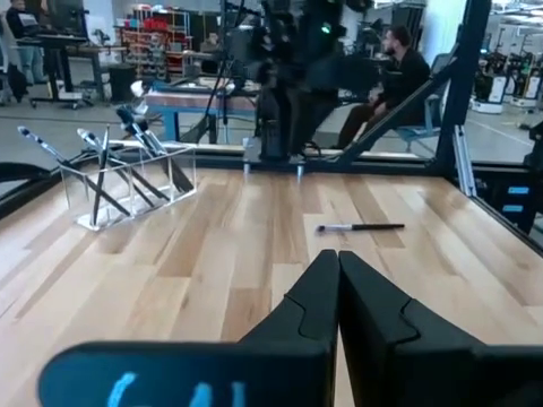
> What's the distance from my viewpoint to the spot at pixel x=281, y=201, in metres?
Approximately 0.611 m.
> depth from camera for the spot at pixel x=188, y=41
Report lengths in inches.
Approximately 193.9 in.
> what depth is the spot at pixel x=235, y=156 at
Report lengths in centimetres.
Approximately 78.9 cm.
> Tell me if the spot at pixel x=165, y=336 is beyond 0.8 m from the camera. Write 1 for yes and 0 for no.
0
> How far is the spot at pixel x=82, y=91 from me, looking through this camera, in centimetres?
Approximately 539.1 cm.
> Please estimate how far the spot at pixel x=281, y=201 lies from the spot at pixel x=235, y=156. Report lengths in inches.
Approximately 8.7 in.
